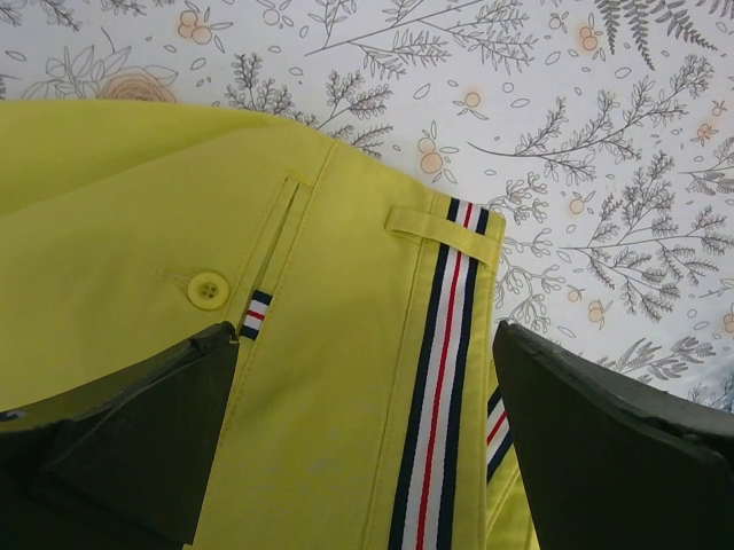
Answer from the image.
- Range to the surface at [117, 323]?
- 16.9 centimeters
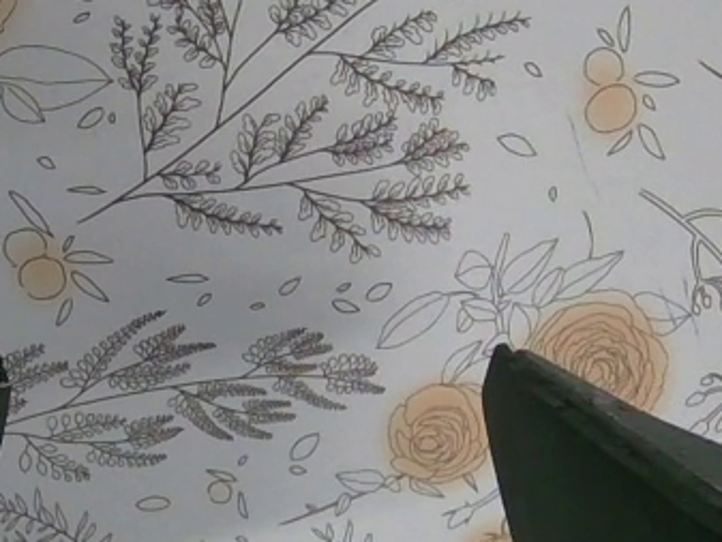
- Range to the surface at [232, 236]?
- 19.2 centimeters
